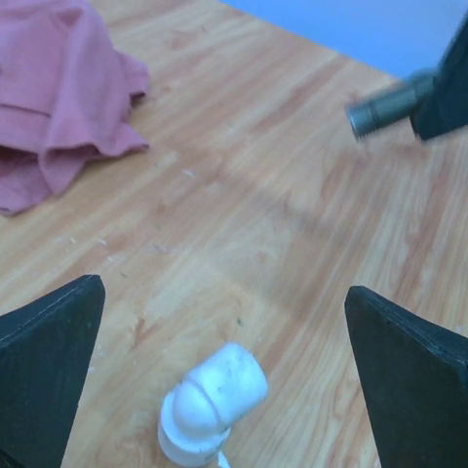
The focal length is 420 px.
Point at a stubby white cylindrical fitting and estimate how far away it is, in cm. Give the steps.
Position in the image: (213, 400)
Opposite edges: (181, 379), (231, 426)
Size in the image = sqrt((231 - 181)^2 + (426 - 379)^2) = 69 px
Physical size ≈ 3.1 cm
Distance = focal length * physical size / size in the image = 420 * 3.1 / 69 = 18.9 cm
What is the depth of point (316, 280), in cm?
31.7
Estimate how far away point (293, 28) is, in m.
0.658
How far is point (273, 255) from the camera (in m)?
0.325
